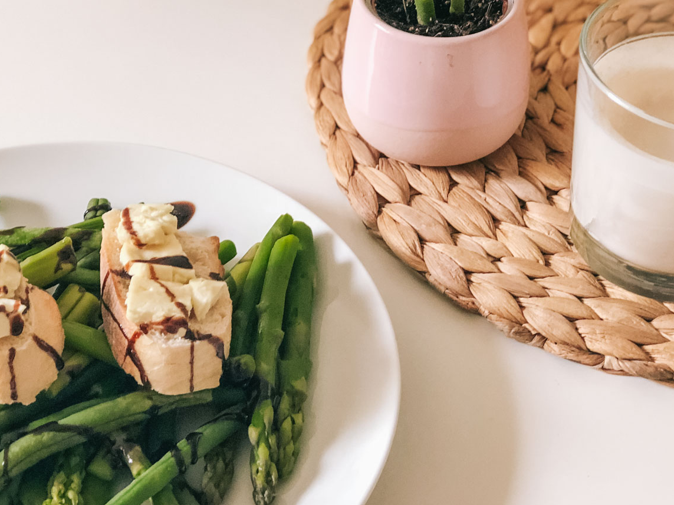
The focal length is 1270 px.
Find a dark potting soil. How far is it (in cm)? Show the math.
Location: (444, 23)
Endpoints: (374, 2), (505, 10)
Size in the image = √((505 − 374)² + (10 − 2)²) = 131 px
Actual size ≈ 6.1 cm
Depth = focal length × actual size ÷ size in the image = 1270 × 6.1 ÷ 131 = 59.1 cm
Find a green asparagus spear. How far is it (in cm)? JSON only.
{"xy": [25, 458], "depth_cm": 48.8}
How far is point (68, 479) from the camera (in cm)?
49.0
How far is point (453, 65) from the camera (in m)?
0.56
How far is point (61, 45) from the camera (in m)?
0.74
